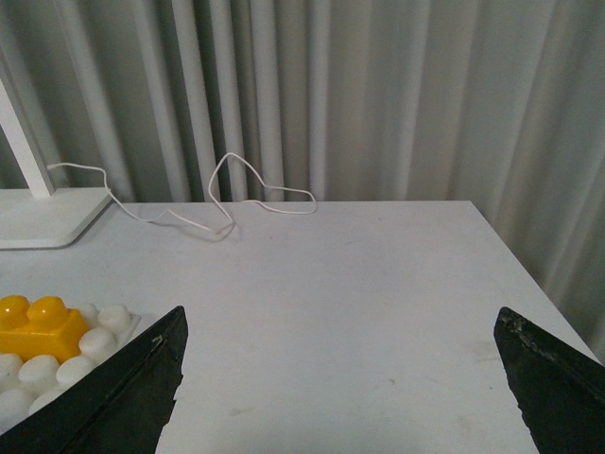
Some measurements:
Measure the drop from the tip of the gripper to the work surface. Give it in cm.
19.5
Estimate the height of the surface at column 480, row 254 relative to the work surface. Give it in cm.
0.0
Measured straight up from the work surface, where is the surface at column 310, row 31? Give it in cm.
23.9
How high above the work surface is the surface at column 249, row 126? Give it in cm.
11.0
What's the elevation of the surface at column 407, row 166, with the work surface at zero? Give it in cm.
5.1
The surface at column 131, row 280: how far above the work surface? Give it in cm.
0.0
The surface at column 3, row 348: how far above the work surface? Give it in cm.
3.0
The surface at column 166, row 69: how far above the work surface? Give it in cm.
19.2
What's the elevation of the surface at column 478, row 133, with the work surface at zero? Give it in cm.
9.4
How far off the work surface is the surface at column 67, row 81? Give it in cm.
17.6
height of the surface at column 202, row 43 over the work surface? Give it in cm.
22.5
